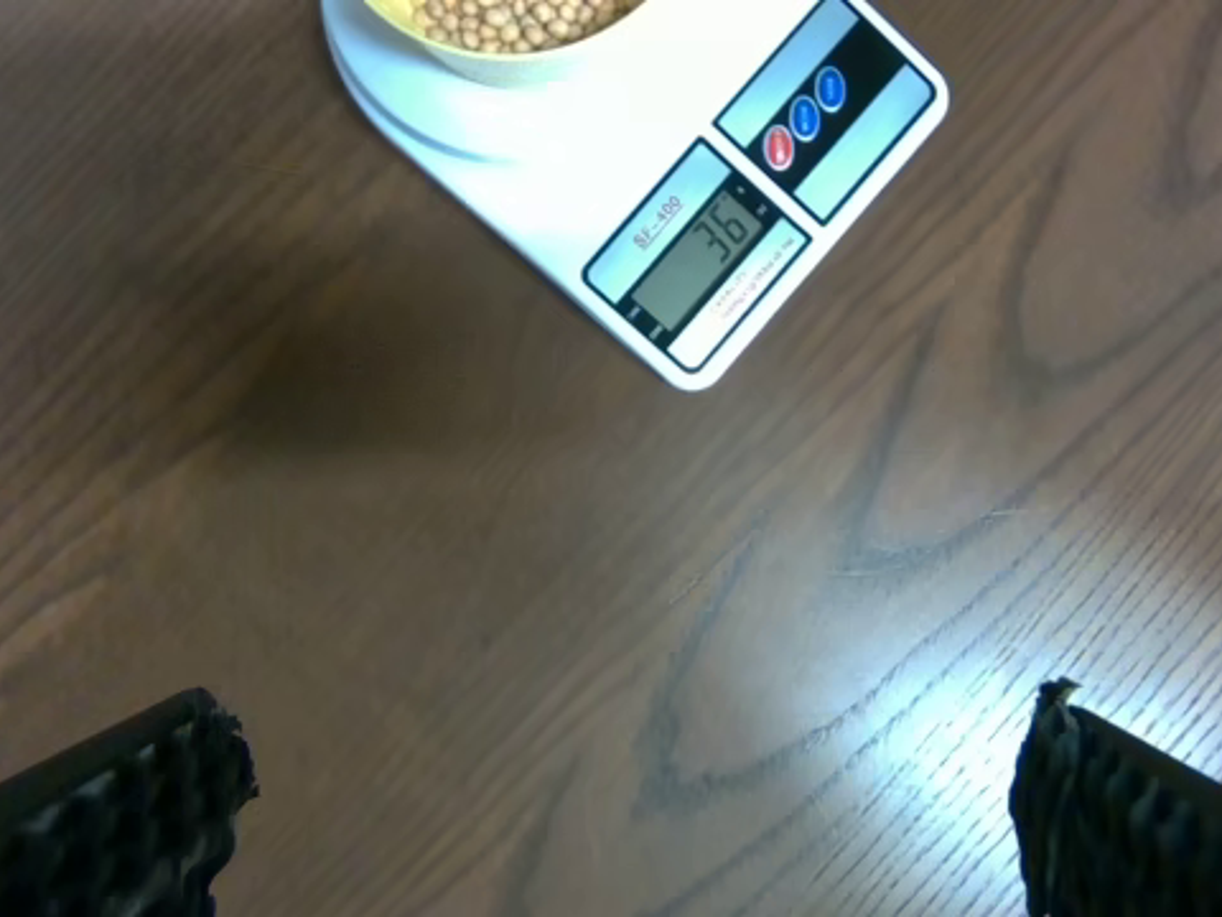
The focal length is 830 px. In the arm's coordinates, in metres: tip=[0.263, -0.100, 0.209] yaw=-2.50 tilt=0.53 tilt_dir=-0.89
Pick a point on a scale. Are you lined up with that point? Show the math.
Scale: pixel (670, 174)
Spot straight below the gripper: (645, 592)
Gap right in the picture ≈ 0.008 m
Gap up in the picture ≈ 0.150 m
Picture right, in the arm's axes = (cos(yaw), sin(yaw)) = (cos(-2.50), sin(-2.50)) = (-0.801, -0.598)
Picture up, in the arm's axes = (-sin(yaw), cos(yaw)) = (0.598, -0.801)
Move = gap right × picture right + gap up × picture up = 0.008 × (-0.801, -0.598) + 0.150 × (0.598, -0.801) = (0.083, -0.125) m
New position = tip + move = (0.263, -0.100) + (0.083, -0.125) = (0.346, -0.225) m
Length of the move = √(0.083² + (-0.125)²) = 0.150 m
Lined up (within 0.02 m)? 0.150 ≥ 0.02, so no
